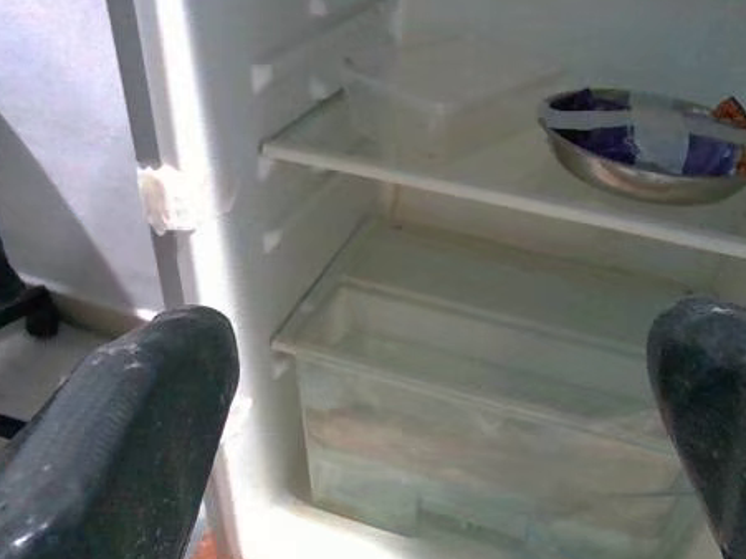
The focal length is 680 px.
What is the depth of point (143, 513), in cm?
7.0
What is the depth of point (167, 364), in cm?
7.7
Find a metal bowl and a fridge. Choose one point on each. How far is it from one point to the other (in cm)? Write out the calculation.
Metal bowl: pixel (624, 179), depth ≈ 41.9 cm
Fridge: pixel (444, 315), depth ≈ 64.5 cm
Offset in the image plane ≈ 13.4 cm
Depth offset = 64.5 − 41.9 = 22.6 cm
Total distance = √(offset in the image plane² + depth offset²) = √(13.4² + 22.6²) = 26.3 cm
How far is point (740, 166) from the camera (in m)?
0.427
